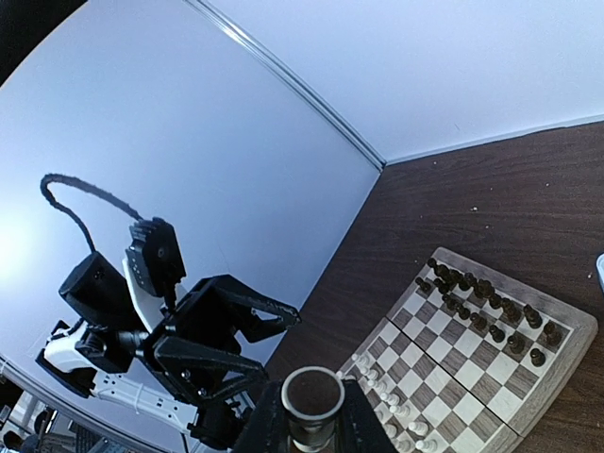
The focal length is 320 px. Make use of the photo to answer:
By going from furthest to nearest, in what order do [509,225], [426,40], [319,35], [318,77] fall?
1. [318,77]
2. [319,35]
3. [426,40]
4. [509,225]

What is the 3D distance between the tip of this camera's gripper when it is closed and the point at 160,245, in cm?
16.6

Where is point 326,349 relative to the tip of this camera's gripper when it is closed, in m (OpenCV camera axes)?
(0.036, 0.187, 0.490)

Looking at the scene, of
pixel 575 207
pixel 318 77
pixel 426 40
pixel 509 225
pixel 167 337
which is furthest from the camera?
pixel 318 77

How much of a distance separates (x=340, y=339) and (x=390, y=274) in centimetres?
15.4

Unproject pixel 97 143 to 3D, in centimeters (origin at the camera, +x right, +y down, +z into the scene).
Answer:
(-46.3, -17.7, 59.2)

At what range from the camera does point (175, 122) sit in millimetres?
677

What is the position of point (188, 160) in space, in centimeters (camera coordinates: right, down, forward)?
(-27.1, -14.4, 69.2)

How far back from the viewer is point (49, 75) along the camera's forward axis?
0.524 meters

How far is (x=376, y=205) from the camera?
785mm

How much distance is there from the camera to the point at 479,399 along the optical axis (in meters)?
0.280

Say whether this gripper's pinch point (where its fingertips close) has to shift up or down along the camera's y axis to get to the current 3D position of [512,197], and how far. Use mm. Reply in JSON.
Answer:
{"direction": "up", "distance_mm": 97}

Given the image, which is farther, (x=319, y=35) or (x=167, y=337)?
(x=319, y=35)

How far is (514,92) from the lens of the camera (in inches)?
18.32

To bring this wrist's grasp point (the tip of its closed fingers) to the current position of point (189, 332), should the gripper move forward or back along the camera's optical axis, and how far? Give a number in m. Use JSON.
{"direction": "forward", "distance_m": 0.139}

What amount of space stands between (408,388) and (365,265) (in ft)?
1.051

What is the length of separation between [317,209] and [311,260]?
13.7cm

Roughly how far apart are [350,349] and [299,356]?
0.144 metres

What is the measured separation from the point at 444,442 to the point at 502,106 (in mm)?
570

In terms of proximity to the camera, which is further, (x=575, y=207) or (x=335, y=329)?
(x=335, y=329)

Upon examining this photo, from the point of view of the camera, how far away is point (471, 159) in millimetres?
592

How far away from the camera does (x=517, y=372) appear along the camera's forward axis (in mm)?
266

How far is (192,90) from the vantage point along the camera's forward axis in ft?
2.278

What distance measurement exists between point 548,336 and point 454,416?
0.137 m

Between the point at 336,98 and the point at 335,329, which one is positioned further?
the point at 336,98

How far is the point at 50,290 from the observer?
0.533 meters

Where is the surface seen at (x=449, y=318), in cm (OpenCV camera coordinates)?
(19.3, 12.7, 38.9)
